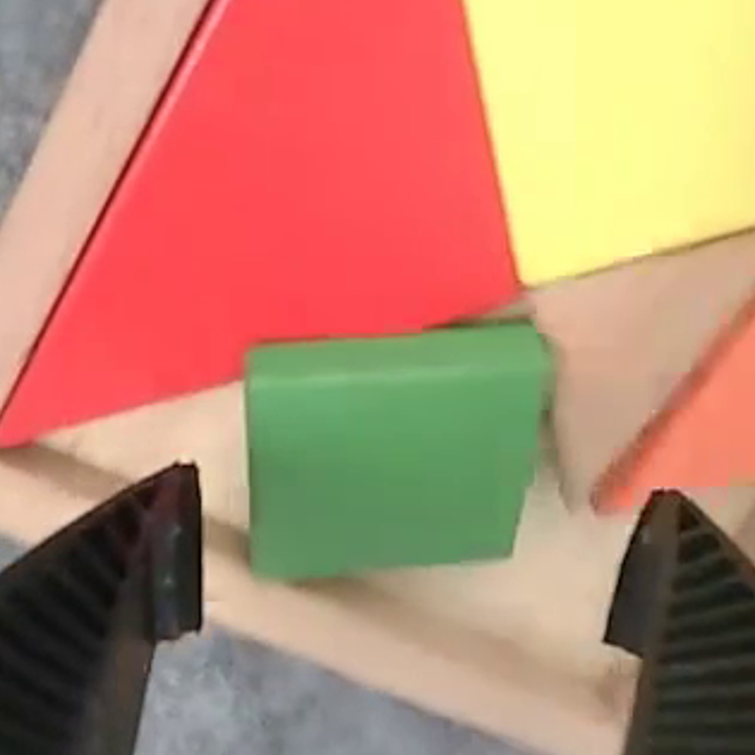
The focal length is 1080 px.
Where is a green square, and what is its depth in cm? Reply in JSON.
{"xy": [394, 449], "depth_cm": 13.7}
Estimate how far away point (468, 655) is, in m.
0.160
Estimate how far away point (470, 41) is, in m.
0.120
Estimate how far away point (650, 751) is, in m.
0.087
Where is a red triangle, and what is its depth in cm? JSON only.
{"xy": [293, 214], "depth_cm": 12.8}
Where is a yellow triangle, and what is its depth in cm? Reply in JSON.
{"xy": [677, 22], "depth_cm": 12.0}
